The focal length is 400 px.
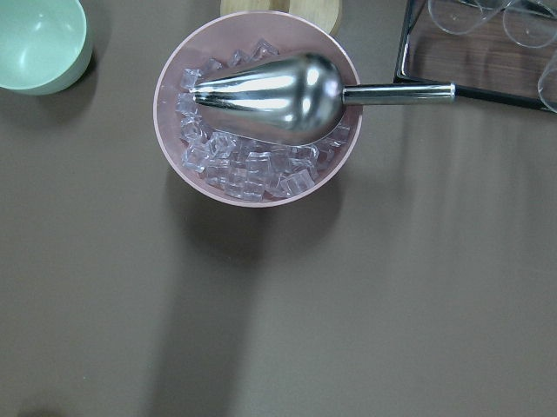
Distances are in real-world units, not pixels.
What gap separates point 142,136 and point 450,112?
1.194 feet

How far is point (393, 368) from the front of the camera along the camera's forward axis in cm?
42.2

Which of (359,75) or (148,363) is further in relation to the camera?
(359,75)

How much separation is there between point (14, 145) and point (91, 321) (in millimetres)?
232

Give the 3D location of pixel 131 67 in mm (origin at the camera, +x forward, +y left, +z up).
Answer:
(493, 181, 172)

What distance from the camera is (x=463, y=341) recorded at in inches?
16.74

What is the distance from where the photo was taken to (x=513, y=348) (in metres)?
0.42

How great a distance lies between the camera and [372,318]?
43.2 cm

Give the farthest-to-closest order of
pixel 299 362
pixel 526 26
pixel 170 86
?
pixel 526 26
pixel 299 362
pixel 170 86

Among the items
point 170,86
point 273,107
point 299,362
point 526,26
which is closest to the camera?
point 273,107

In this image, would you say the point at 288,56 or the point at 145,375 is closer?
the point at 288,56

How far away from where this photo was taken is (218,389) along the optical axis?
42.3cm

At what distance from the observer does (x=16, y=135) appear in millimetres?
481

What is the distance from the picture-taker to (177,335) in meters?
0.43

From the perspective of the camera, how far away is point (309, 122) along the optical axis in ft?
1.20

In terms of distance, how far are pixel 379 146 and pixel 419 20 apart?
0.554 feet

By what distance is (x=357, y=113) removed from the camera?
0.38 meters

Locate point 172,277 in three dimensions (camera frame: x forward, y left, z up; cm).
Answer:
(44.5, 11.8, -7.8)

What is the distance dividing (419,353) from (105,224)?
0.37 meters

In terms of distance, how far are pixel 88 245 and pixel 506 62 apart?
53.3cm

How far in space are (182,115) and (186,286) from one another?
185 mm

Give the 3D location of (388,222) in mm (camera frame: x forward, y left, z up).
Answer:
(450, -122, -18)

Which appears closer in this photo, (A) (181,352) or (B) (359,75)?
(A) (181,352)
